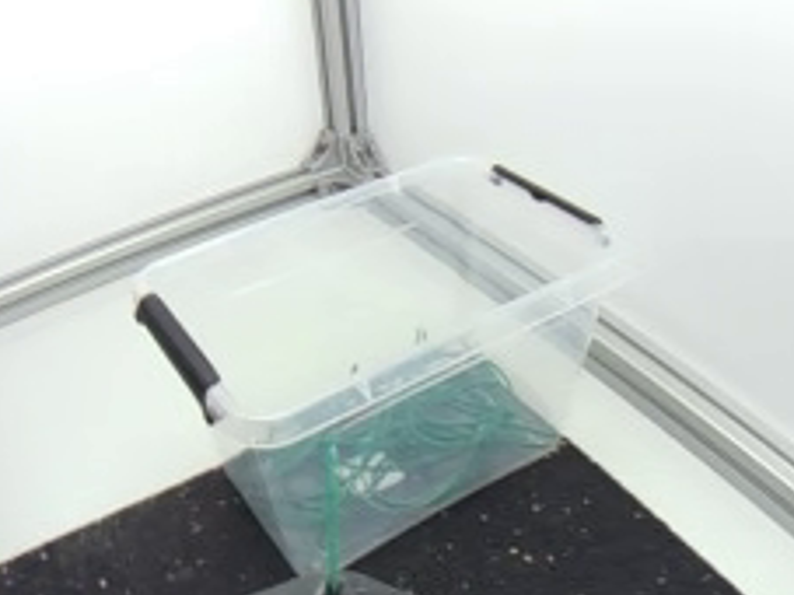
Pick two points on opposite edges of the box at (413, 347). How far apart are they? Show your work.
Physical size ≈ 23.2 cm
Edge pixels: (329, 197), (489, 481)
Apparent size = √((489 − 329)² + (481 − 197)²) = 326 px
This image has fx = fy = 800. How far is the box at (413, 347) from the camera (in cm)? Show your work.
Depth = focal length × physical size / apparent size = 800 × 23.2 / 326 = 56.9 cm
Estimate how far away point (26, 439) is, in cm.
67.3
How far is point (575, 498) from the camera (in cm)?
55.6
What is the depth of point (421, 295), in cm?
64.2
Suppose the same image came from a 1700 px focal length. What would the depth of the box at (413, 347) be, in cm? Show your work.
Depth = focal length × physical size / apparent size = 1700 × 23.2 / 326 = 121.0 cm
